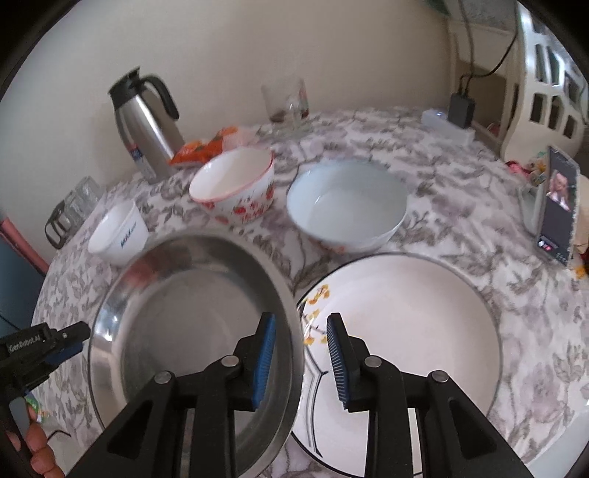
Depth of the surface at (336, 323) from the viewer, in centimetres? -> 10.3 centimetres.
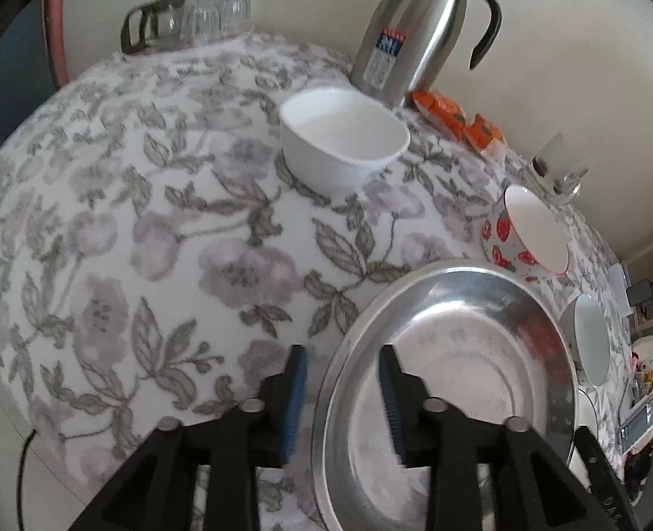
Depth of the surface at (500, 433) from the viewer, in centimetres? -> 6.0 centimetres.
